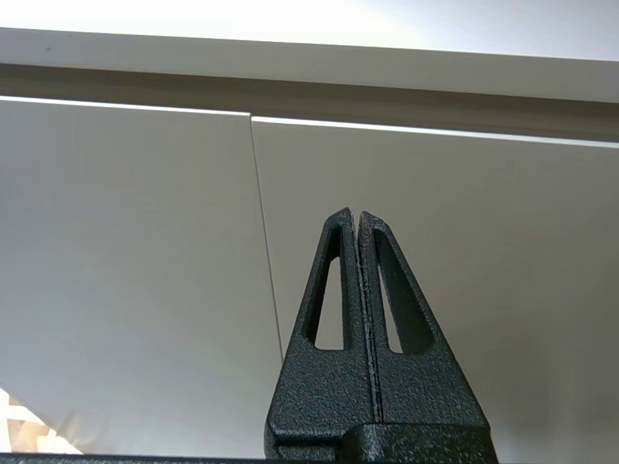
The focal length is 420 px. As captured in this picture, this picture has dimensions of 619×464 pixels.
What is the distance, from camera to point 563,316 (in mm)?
362

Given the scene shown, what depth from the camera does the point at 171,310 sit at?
18.02 inches

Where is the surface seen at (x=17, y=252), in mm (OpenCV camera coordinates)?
(-295, 21, 428)

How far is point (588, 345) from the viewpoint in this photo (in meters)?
0.383

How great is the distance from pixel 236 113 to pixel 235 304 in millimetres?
215

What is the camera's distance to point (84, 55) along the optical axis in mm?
274

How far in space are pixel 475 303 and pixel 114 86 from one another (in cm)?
33.3

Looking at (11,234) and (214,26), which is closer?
(214,26)

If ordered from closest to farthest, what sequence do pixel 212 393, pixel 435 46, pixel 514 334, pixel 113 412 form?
pixel 435 46 → pixel 514 334 → pixel 212 393 → pixel 113 412

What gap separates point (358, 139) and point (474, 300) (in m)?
0.189

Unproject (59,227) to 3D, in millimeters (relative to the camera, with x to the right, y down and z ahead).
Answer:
(-228, -4, 388)

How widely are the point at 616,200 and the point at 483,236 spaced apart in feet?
0.288

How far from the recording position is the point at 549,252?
1.029 ft

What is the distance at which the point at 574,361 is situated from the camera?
40.6cm

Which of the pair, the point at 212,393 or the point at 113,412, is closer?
the point at 212,393

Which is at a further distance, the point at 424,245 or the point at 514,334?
the point at 514,334

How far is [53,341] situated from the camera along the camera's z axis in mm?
555

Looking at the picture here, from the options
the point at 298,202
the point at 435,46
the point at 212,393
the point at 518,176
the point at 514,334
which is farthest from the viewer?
the point at 212,393

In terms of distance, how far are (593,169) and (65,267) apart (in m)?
0.469

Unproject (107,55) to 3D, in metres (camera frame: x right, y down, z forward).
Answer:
(-0.129, -0.113, 0.272)

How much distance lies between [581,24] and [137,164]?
315 mm

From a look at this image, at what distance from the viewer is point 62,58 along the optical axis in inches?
10.91

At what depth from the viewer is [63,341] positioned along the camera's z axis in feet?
1.805
